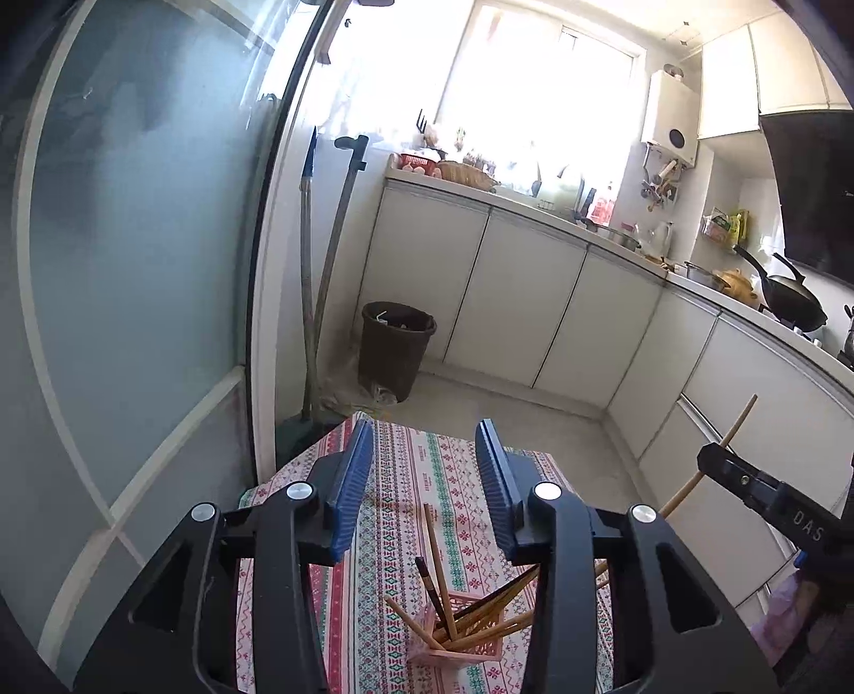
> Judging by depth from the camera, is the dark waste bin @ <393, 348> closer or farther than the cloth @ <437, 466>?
farther
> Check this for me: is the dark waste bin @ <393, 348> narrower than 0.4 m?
yes
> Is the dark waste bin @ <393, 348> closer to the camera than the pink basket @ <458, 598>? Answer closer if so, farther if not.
farther
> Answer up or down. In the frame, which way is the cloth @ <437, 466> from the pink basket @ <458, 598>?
up
